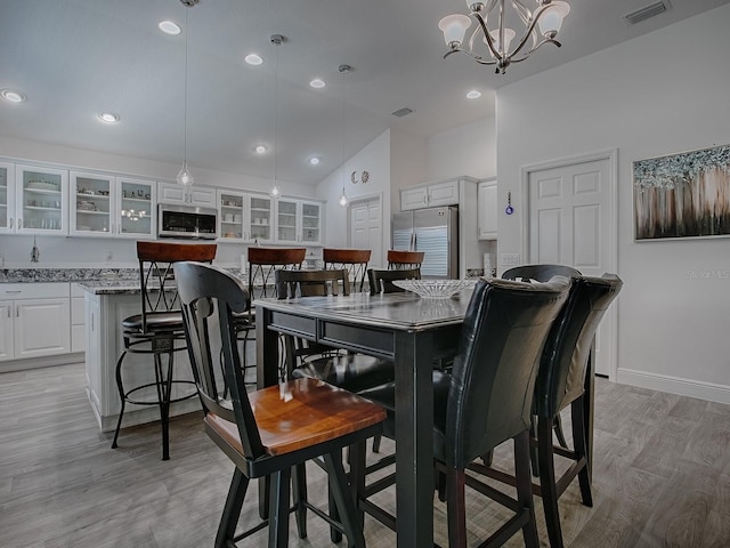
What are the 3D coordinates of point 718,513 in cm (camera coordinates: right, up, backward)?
(146, -99, -163)

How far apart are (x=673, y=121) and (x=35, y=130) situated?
6355 mm

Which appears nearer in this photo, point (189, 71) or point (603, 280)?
point (603, 280)

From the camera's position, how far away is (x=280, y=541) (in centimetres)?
98

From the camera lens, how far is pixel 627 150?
135 inches

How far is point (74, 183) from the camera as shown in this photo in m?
4.57

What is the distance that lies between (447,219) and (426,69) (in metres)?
1.76

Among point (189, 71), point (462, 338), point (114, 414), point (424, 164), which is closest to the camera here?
point (462, 338)

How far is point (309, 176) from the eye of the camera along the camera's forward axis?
6680 millimetres

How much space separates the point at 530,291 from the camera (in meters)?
0.98

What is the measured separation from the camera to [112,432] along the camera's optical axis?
7.97 feet

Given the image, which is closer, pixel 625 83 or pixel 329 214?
pixel 625 83

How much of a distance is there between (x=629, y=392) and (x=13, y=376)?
5556 mm

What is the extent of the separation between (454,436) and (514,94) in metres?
4.16

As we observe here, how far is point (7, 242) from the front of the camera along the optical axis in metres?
4.40

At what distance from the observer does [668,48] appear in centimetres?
321

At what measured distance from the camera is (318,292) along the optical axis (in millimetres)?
2207

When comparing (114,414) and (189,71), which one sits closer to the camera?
(114,414)

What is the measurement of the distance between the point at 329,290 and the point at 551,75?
10.7 ft

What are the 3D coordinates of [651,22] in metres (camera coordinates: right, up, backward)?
(2.32, 2.03, -3.17)

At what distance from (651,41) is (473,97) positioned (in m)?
1.76

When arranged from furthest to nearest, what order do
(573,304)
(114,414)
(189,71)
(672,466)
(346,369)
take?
(189,71)
(114,414)
(672,466)
(346,369)
(573,304)

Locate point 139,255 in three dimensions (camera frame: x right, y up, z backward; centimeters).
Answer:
(-120, 10, -209)
